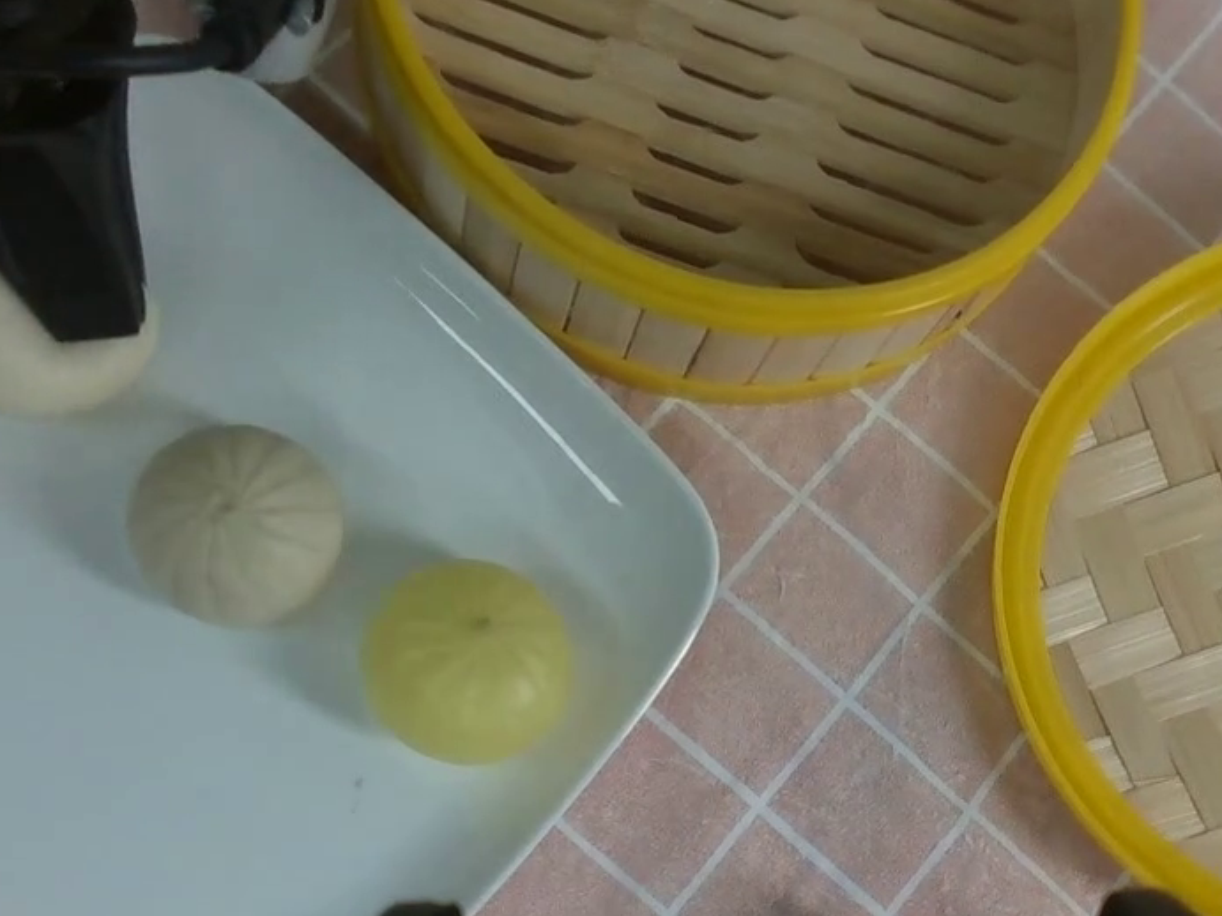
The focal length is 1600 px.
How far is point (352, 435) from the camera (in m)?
0.453
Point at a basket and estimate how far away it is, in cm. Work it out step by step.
Location: (743, 137)
Edges: (391, 168), (1097, 168)
Apparent span = 1097 - 391 = 706 px
Physical span ≈ 19.9 cm
Depth = focal length * physical span / apparent span = 1600 * 19.9 / 706 = 45.1 cm
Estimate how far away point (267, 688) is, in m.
0.433
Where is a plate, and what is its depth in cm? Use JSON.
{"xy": [52, 800], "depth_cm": 41.6}
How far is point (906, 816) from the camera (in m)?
0.463
